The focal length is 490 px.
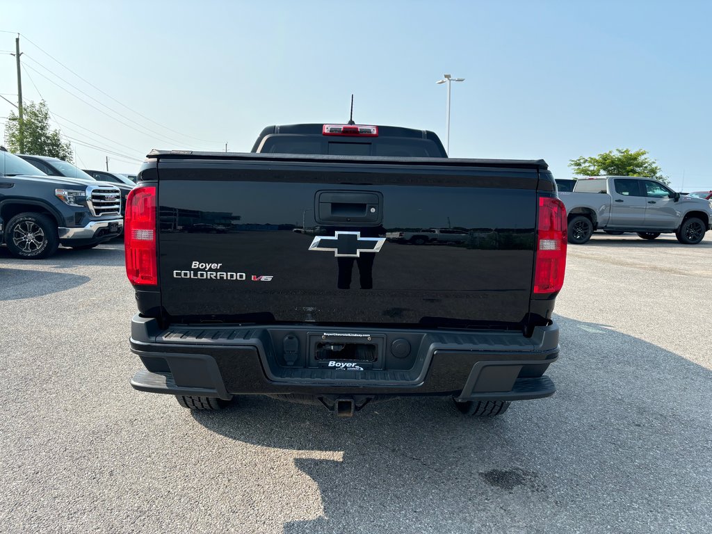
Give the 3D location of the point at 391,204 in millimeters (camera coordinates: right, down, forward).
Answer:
(176, -307, 2428)

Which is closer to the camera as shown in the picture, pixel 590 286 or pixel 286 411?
pixel 286 411

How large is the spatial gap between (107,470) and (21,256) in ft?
28.5

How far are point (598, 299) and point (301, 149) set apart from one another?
5364 millimetres

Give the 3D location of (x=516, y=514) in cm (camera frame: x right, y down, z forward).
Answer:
(77, 119, 237)

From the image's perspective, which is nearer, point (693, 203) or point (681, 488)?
point (681, 488)

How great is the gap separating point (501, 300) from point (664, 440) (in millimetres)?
1666

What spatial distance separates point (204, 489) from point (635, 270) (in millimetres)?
10429

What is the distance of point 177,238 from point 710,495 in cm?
301

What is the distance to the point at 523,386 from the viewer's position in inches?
101

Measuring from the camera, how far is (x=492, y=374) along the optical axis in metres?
2.44

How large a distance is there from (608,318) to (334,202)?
17.0 ft

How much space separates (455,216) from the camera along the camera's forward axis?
2.44m

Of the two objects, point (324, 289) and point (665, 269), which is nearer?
point (324, 289)

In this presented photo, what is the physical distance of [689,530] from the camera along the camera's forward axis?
2270mm

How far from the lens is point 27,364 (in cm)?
414

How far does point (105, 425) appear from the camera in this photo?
3.14 meters

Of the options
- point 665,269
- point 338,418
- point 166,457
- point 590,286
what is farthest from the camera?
point 665,269

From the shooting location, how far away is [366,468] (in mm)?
2732

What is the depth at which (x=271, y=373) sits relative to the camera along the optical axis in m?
2.40

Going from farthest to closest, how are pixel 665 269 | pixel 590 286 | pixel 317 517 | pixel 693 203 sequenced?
pixel 693 203, pixel 665 269, pixel 590 286, pixel 317 517

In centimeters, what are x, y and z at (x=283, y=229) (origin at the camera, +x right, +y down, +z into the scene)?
(-36, -19, 243)

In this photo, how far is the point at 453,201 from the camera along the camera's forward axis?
244 centimetres
